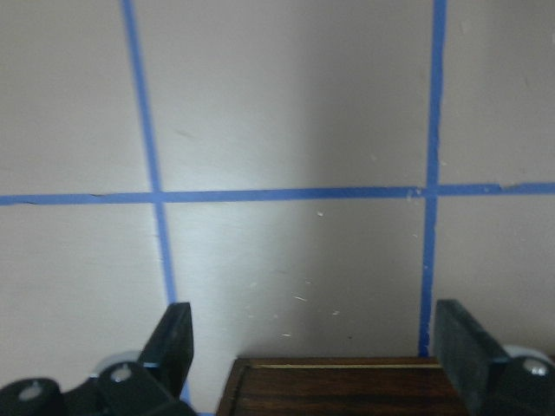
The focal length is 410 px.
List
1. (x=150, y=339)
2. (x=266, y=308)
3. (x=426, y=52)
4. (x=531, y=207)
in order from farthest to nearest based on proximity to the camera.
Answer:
(x=266, y=308) > (x=531, y=207) > (x=426, y=52) > (x=150, y=339)

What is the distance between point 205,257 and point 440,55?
0.267 meters

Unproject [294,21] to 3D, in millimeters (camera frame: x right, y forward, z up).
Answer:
(8, 321, 147)

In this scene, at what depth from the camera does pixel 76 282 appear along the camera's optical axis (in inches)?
15.98

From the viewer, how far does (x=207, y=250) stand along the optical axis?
382 millimetres

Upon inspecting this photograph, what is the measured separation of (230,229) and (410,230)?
0.162 m

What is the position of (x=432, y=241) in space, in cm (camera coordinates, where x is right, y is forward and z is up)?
(13.0, 35.8, -3.1)

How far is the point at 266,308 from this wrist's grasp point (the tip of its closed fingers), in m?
0.241

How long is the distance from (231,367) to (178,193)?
7.25 inches

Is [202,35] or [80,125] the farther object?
[80,125]

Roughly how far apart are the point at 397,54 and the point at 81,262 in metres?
0.347

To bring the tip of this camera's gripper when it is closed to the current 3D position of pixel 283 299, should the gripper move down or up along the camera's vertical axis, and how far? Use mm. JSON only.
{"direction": "down", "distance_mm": 50}

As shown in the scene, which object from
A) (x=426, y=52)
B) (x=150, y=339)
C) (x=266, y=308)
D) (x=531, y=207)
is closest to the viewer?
(x=150, y=339)

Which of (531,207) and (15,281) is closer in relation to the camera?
(531,207)

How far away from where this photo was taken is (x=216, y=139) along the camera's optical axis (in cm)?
35.4

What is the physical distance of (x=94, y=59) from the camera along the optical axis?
34.5 cm

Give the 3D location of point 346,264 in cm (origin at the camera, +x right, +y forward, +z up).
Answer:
(5.7, 37.2, -5.3)

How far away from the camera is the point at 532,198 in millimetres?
340

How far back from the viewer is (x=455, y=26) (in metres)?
0.311

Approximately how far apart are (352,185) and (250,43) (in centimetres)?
14.5

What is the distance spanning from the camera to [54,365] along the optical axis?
0.435 m

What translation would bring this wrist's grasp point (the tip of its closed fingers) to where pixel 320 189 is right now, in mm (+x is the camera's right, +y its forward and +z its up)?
(20, 197, 54)

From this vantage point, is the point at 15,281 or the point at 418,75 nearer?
the point at 418,75

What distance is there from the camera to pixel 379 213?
35.6cm

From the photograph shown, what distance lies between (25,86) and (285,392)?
14.11 inches

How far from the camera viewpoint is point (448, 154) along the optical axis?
33.7 centimetres

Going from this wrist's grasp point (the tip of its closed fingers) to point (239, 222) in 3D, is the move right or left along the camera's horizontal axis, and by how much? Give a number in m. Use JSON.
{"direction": "left", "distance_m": 0.052}
